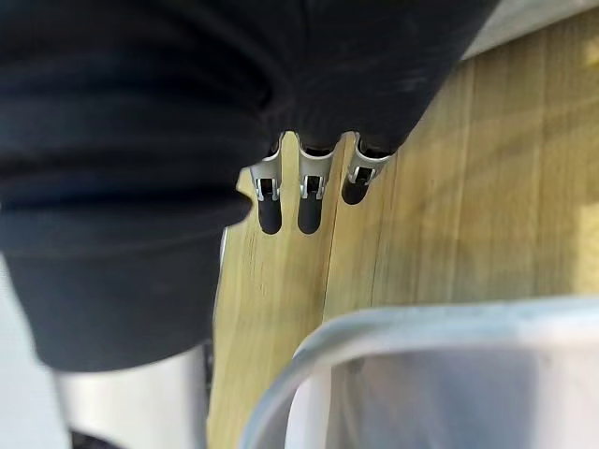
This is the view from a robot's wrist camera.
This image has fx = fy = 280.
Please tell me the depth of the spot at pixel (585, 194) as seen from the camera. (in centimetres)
It's roughly 7.3 centimetres from the lens.
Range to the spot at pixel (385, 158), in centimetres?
Depth: 11.5 centimetres.
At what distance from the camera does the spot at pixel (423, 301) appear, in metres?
It's about 0.115 metres away.
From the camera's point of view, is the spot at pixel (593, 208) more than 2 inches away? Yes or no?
yes
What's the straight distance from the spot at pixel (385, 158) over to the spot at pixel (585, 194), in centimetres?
About 6.1 centimetres, straight-line.
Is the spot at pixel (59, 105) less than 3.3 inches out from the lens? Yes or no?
yes
